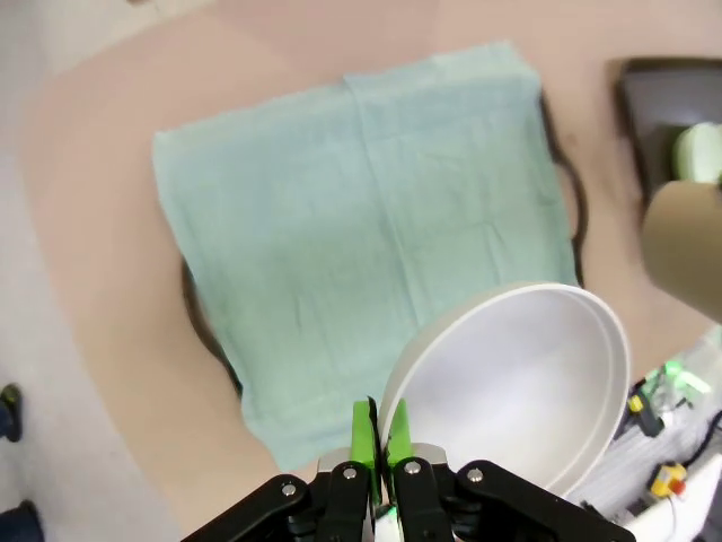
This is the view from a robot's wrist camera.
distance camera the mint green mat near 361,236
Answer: Roughly 15.2 inches
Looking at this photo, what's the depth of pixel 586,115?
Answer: Roughly 17.6 inches
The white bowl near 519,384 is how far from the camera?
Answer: Roughly 6.7 inches
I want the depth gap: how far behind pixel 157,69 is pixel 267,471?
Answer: Roughly 4.3 inches
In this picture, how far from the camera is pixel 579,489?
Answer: Roughly 30.8 inches
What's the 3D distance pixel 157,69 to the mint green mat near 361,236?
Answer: Roughly 10.2 inches
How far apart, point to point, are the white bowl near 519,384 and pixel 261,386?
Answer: Roughly 11.0 inches
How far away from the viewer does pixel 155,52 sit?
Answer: Roughly 12.5 inches
